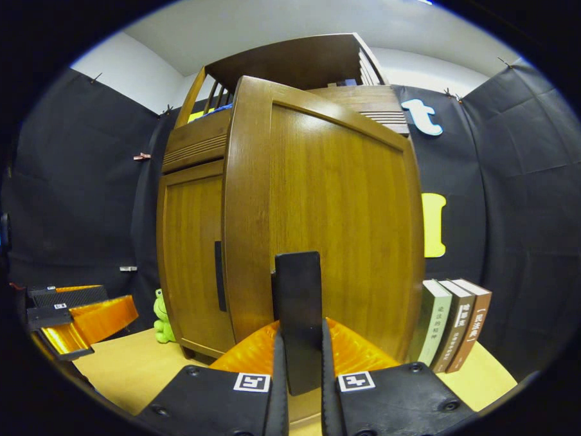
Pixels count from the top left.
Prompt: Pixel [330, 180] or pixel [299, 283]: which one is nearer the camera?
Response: pixel [299, 283]

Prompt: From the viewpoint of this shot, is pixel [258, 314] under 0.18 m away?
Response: yes

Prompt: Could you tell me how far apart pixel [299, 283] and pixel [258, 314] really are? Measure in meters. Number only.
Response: 0.054

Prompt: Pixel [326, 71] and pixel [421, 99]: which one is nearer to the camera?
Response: pixel [326, 71]

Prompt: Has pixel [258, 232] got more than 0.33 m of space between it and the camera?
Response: no

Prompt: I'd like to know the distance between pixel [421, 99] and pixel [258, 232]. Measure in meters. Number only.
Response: 1.359

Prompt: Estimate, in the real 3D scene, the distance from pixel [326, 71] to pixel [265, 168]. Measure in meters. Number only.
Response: 0.824

